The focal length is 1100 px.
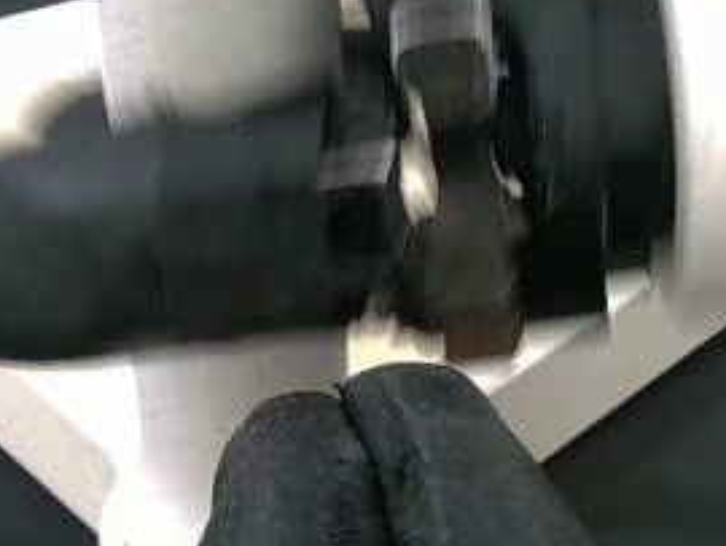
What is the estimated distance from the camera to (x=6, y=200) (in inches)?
5.11

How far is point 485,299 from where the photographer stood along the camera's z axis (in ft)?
0.440

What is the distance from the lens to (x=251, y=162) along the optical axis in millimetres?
129

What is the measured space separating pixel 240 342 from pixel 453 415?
0.059 m

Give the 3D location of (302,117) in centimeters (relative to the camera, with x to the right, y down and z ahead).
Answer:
(-0.8, -1.9, 13.4)

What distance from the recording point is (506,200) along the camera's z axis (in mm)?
133

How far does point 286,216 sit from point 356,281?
1.2 cm

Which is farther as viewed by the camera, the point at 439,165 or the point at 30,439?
the point at 30,439

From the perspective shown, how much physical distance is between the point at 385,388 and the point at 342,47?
0.067m

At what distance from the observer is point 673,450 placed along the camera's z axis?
0.274 metres

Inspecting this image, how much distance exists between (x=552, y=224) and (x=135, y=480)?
0.327 ft

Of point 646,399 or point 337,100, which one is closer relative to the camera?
point 337,100

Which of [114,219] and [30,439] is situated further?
[30,439]

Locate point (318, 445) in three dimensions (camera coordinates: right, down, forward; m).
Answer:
(-0.003, 0.013, 0.081)

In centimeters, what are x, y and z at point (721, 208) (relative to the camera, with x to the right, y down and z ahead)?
(4.0, -0.7, 12.5)

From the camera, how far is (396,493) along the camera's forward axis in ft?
0.245

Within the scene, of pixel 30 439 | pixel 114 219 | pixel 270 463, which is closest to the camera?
pixel 270 463

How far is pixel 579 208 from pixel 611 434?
0.159 m

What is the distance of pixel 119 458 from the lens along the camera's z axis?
0.746 feet

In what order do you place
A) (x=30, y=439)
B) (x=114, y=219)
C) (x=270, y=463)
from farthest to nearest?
(x=30, y=439), (x=114, y=219), (x=270, y=463)

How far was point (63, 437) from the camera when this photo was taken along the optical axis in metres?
0.243

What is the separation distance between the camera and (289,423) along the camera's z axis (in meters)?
0.085

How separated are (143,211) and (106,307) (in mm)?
13
